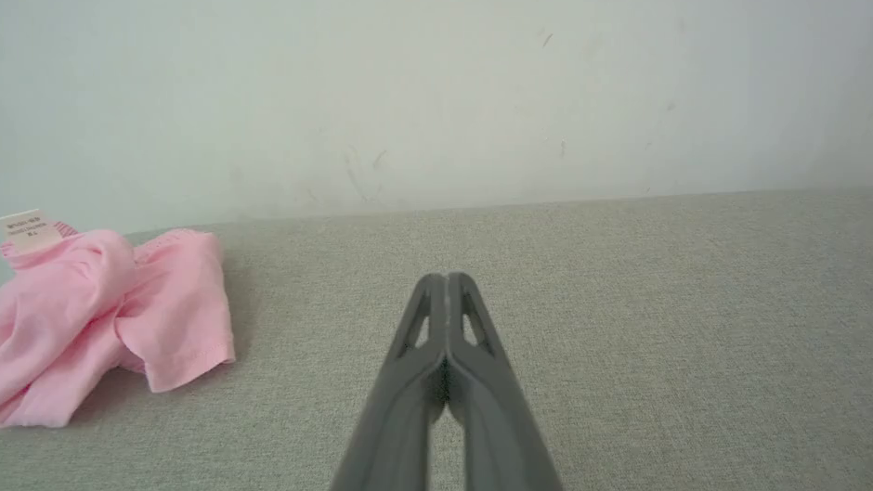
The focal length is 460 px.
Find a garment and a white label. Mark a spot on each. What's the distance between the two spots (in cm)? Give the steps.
Garment: at (107, 304), depth ≈ 25.1 cm
White label: at (32, 233), depth ≈ 27.5 cm
Gap in the image plane ≈ 8.1 cm
Depth gap = 27.5 − 25.1 = 2.4 cm
Total distance = √(gap in the image plane² + depth gap²) = √(8.1² + 2.4²) = 8.4 cm
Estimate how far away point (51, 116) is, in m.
0.52
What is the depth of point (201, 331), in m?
0.27
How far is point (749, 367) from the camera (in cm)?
25.5
